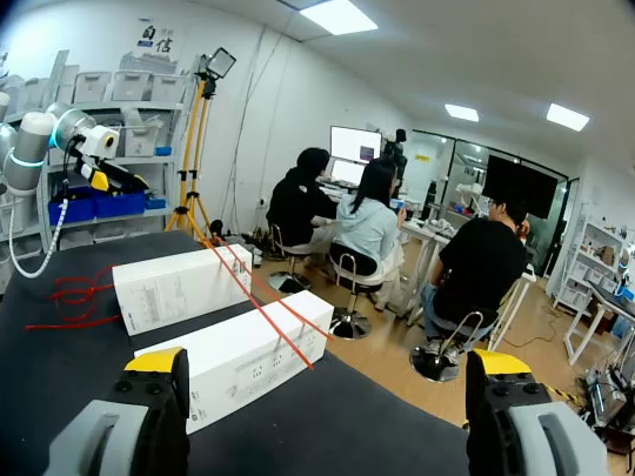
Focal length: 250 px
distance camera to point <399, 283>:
210.8 centimeters.
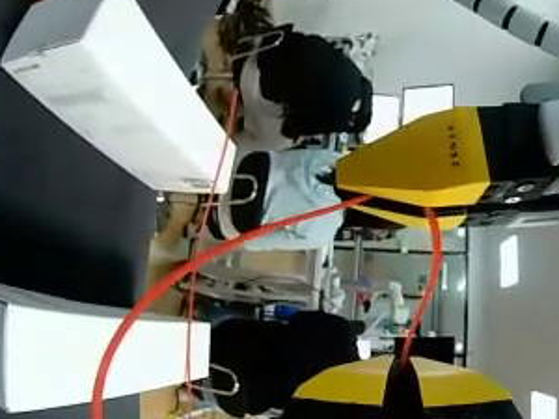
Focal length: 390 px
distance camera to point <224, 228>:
155.6 centimeters.
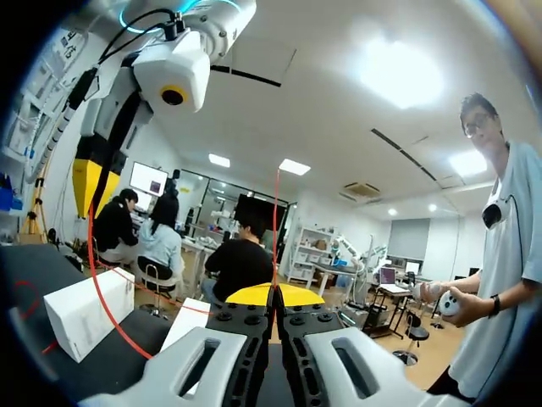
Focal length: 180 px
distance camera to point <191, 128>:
315.6 centimeters.
